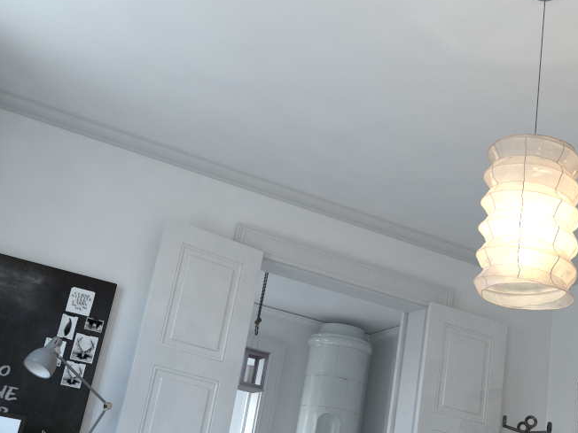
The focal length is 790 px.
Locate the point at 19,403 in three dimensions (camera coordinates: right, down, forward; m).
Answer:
(-1.42, 0.99, 4.21)

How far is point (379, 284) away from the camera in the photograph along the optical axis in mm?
5323

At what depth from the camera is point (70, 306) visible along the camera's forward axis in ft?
14.6

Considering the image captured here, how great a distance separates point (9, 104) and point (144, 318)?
1.45 m

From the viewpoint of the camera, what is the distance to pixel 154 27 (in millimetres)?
3710

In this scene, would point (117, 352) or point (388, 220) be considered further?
point (388, 220)

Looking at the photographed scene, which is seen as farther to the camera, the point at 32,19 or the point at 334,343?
the point at 334,343

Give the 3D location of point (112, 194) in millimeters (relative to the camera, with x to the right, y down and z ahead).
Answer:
(-1054, -131, 4786)

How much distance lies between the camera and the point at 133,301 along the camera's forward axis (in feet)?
15.3

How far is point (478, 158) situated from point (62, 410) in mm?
2653

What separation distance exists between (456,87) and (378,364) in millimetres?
5189

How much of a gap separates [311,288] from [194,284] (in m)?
2.71

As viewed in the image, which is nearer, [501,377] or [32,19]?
[32,19]

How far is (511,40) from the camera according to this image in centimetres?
330

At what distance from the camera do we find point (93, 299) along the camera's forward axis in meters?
4.52

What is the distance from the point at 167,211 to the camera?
16.1ft

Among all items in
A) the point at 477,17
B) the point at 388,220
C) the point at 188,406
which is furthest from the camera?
the point at 388,220

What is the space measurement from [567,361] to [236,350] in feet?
8.26

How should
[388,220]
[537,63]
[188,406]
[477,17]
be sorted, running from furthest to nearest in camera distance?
[388,220] > [188,406] > [537,63] > [477,17]

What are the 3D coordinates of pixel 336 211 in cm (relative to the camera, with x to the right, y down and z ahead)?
(32, -4, 530)

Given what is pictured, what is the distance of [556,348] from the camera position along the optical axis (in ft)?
18.9

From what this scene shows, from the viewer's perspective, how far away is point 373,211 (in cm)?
530

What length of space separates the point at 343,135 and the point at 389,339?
4.40 metres
